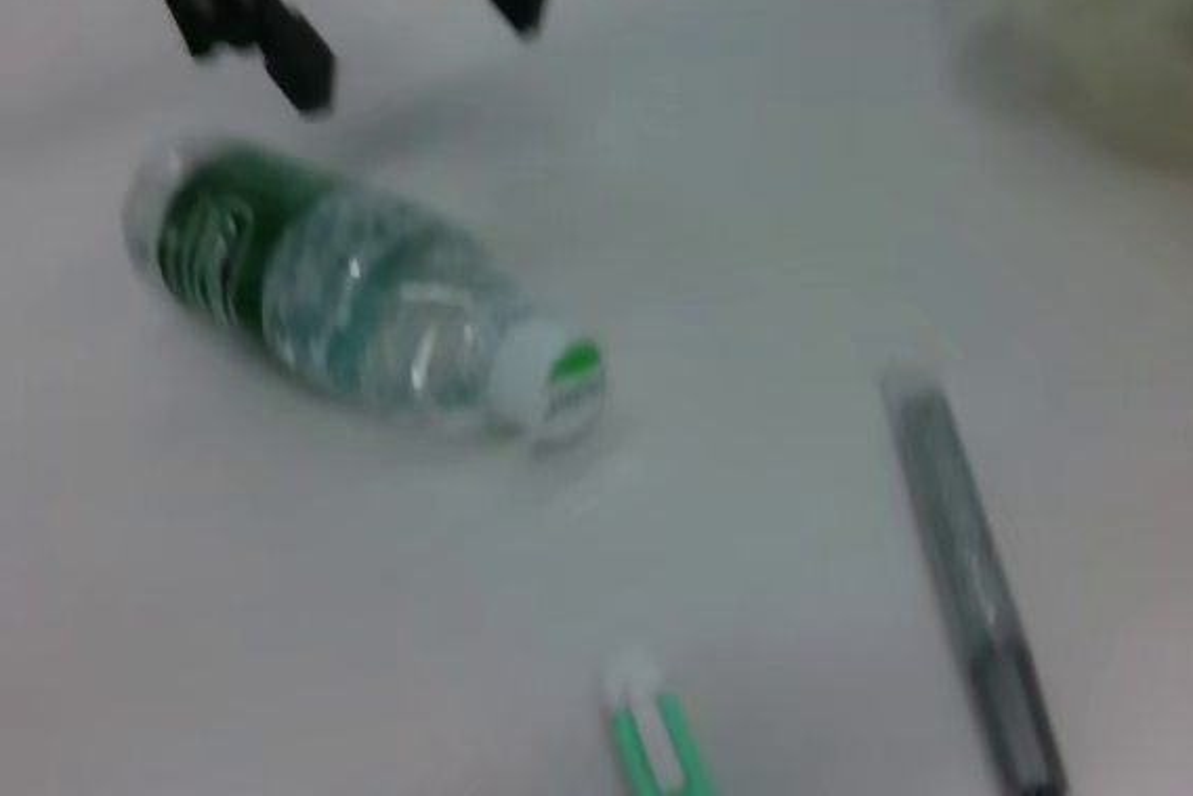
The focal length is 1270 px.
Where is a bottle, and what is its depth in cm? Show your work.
Location: (383, 303)
Opposite edges: (321, 386), (412, 204)
Size in pixels = sqrt((412 - 321)^2 + (386 - 204)^2) = 203 px
True size ≈ 5.9 cm
Distance from the camera = focal length * true size / size in pixels = 1270 * 5.9 / 203 = 36.9 cm
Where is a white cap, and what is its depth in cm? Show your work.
Location: (547, 385)
Opposite edges: (495, 358), (599, 406)
Size in pixels = sqrt((599 - 495)^2 + (406 - 358)^2) = 115 px
True size ≈ 3.3 cm
Distance from the camera = focal length * true size / size in pixels = 1270 * 3.3 / 115 = 36.4 cm
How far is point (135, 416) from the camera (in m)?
0.413
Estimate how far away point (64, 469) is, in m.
0.398
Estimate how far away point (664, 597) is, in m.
0.321
